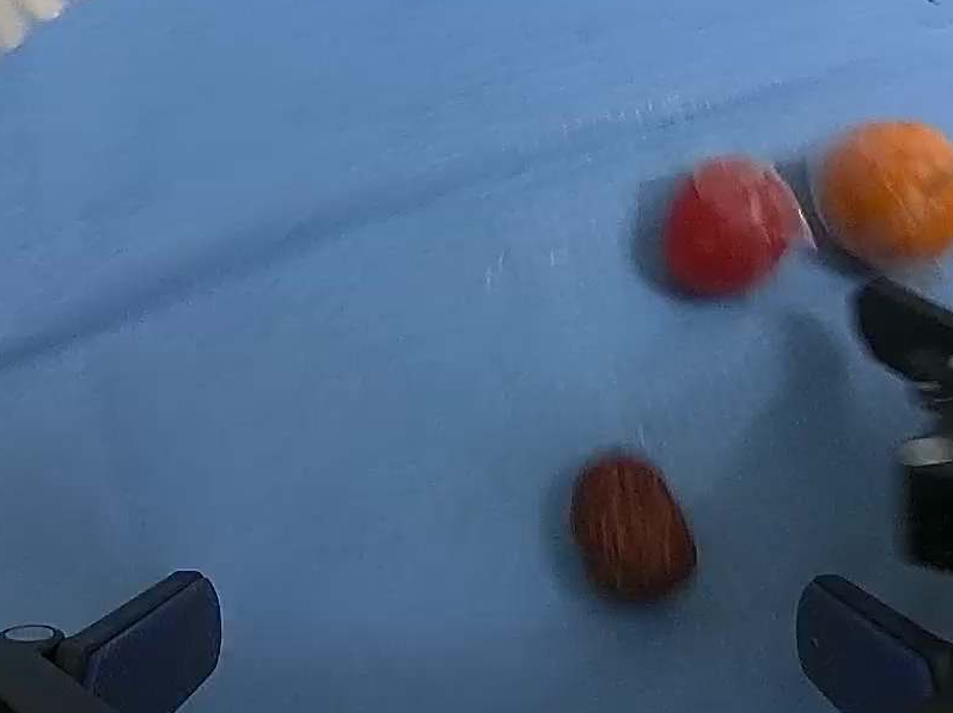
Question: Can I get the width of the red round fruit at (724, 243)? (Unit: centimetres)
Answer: 3.6

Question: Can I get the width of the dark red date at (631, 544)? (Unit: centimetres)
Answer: 2.2

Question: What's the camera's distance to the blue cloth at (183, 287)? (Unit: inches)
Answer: 7.9

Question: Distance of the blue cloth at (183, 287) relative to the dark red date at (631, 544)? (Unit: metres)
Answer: 0.119

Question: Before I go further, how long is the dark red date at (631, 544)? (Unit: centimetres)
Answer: 3.1

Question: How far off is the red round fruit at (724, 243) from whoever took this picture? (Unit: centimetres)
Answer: 19.1

